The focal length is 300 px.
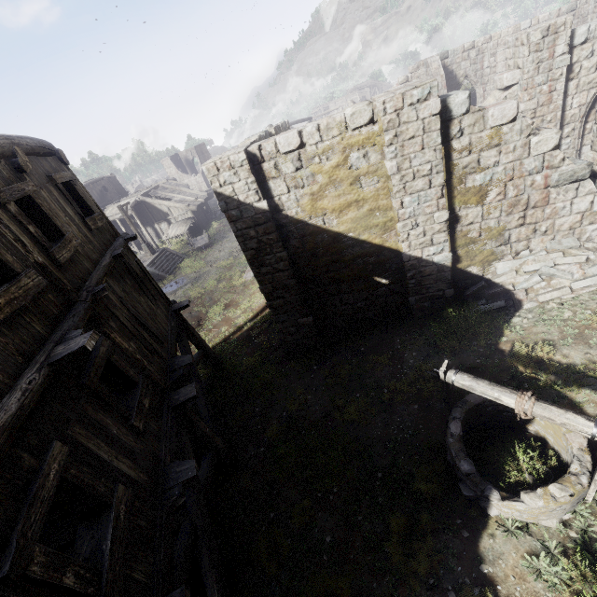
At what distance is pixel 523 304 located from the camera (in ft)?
27.1

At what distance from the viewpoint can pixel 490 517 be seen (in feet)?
16.4

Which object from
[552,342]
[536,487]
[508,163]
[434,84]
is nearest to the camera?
[536,487]

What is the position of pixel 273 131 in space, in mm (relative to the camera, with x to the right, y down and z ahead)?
(-981, -6607, 11844)

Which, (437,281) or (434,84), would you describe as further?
(437,281)

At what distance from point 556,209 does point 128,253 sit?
489 inches

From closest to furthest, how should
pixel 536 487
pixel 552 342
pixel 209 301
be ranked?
pixel 536 487 → pixel 552 342 → pixel 209 301

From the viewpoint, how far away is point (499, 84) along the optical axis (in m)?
10.9

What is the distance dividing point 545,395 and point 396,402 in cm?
321

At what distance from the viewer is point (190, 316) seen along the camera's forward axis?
19062 millimetres

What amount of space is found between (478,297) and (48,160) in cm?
1236

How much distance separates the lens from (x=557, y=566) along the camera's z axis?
163 inches

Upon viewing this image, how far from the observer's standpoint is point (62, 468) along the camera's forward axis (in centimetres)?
345

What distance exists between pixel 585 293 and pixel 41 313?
38.4ft

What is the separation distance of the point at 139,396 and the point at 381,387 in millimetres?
6319

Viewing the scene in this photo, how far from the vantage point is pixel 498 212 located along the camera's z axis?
8336 millimetres

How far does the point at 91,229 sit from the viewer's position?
7480 millimetres

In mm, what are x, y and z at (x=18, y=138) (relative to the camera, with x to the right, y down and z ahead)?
(-5976, -3410, 6363)

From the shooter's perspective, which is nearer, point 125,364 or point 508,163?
point 125,364

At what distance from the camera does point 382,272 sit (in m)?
9.66

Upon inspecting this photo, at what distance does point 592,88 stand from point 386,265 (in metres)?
9.91

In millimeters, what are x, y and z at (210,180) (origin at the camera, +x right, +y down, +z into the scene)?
(-2441, -3268, 8266)

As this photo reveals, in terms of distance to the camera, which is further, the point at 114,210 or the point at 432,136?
the point at 114,210
